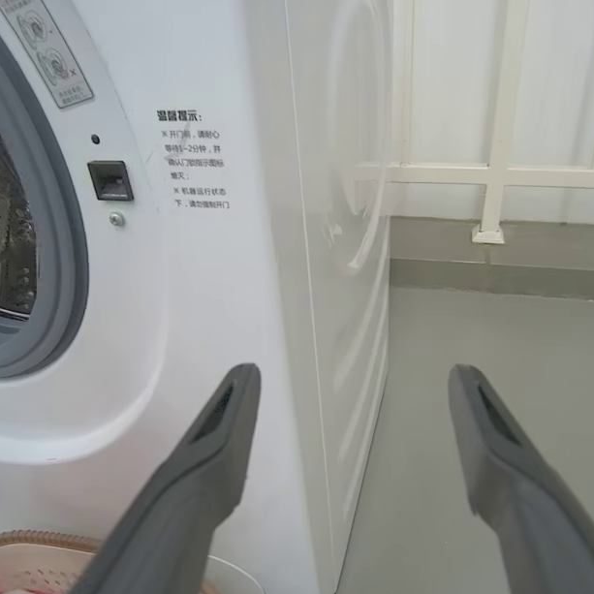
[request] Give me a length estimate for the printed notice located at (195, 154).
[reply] 5 cm
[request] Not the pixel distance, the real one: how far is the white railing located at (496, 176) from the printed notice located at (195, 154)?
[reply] 85 cm
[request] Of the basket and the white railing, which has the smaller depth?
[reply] The basket
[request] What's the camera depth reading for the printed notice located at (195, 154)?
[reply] 22 cm
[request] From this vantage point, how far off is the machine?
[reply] 26 cm
